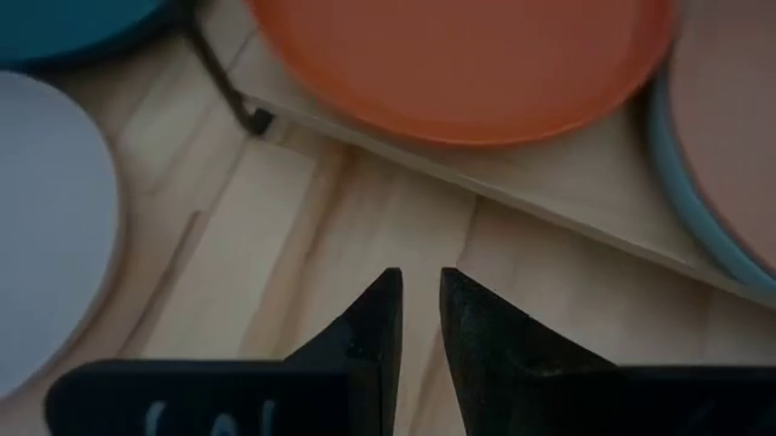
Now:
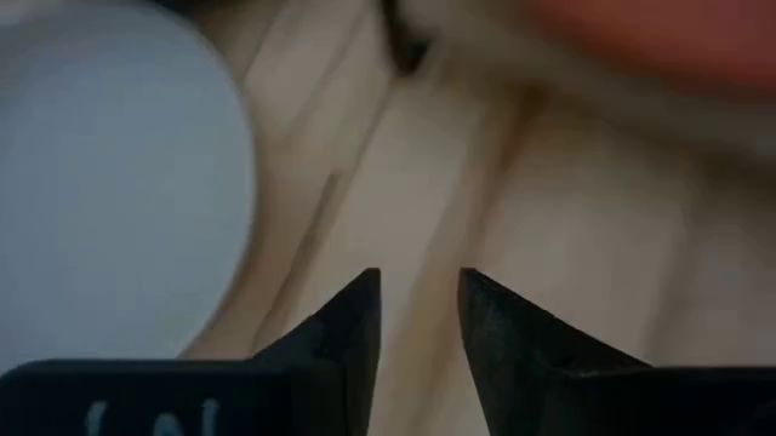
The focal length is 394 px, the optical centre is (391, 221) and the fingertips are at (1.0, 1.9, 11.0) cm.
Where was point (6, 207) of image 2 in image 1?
out of view
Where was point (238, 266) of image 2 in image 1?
[99, 298]
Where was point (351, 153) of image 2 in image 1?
[210, 195]
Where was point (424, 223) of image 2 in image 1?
[269, 249]
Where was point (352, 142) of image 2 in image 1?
[211, 187]
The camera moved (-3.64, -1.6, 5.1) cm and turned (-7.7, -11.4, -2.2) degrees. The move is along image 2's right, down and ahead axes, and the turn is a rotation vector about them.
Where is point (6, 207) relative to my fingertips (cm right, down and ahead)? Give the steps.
Same point in image 1: out of view, so can't triangulate
Estimated depth ≈ 18.9 cm
Right of the camera ≈ -18.7 cm
Down from the camera ≈ -0.7 cm
Offset = (right, down, depth) − fingertips = (-18.7, -0.7, 18.9) − (1.0, 1.9, 11.0) = (-19.7, -2.6, 7.9) cm
Between the fingers? no
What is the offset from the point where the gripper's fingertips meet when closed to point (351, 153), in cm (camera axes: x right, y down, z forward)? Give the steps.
Same point in image 1: (210, 195)
Lens distortion: small
With the camera's turn undone = (210, 195) rotated by (7.7, 11.4, 2.2) degrees = (298, 139)
Disparity in x = 298 − 351 = -53 px
Pixels from centre = 298 − 391 = -93 px
Depth = (focal length × move right − pixels from centre × move ahead) ÷ disparity = (394 × (-3.64) − (-93) × 5.1) ÷ (-53) = (-1434.16 − (-474.3)) ÷ (-53) = -959.86 ÷ (-53) = 18.1 cm
Right of the camera = (x − centre x) × depth ÷ focal length = (351 − 391) × 18.1 ÷ 394 = -1.8 cm
Down from the camera = (y − centre y) × depth ÷ focal length = (153 − 221) × 18.1 ÷ 394 = -3.1 cm
Offset = (right, down, depth) − fingertips = (-1.8, -3.1, 18.1) − (1.0, 1.9, 11.0) = (-2.8, -5.0, 7.1) cm
Between the fingers? no
